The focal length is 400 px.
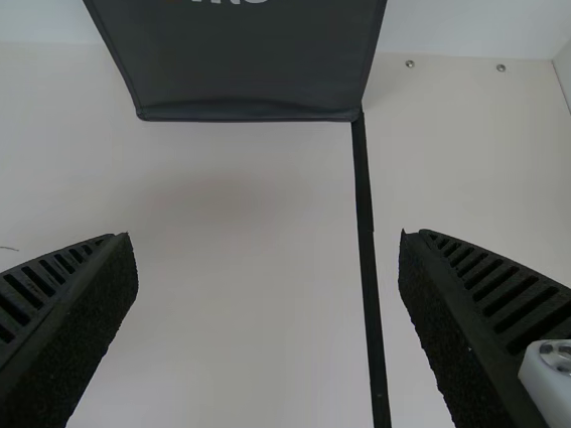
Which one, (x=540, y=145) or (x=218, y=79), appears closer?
(x=218, y=79)

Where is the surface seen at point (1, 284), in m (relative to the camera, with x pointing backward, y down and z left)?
(-0.084, 0.015, 0.060)

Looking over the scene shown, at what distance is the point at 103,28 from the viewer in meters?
0.409

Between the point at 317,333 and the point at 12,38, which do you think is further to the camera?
the point at 12,38

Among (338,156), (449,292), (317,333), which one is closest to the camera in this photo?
(449,292)

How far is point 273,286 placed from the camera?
43.9 centimetres

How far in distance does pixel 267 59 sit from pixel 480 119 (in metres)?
0.318

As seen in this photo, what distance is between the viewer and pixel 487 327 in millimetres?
75

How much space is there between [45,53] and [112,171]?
0.236 meters

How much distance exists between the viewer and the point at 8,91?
547 mm

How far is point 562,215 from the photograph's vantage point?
487 millimetres

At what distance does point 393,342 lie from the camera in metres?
0.416

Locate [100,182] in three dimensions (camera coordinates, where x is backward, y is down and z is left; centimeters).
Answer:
(-48.9, -3.8, 22.7)

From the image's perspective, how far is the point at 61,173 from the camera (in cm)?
49.4

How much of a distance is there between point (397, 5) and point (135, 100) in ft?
1.208

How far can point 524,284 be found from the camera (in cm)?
8.3

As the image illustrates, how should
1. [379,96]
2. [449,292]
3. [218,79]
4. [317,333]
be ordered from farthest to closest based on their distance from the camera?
[379,96]
[218,79]
[317,333]
[449,292]

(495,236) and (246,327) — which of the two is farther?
(495,236)

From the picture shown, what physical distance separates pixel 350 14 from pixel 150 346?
1.283ft

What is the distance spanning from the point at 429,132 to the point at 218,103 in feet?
0.935

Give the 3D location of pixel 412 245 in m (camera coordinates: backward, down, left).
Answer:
(-0.105, 0.008, -0.034)

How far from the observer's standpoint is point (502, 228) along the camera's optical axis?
477mm

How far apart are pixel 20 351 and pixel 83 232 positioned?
1.417 feet
